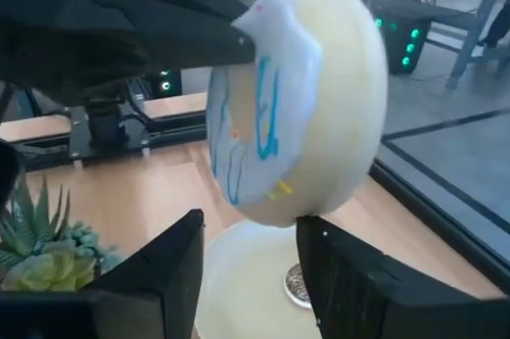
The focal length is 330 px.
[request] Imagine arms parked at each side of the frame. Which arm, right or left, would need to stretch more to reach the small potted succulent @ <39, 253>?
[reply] right
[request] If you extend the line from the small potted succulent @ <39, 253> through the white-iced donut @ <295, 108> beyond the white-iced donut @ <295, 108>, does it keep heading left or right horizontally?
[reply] right
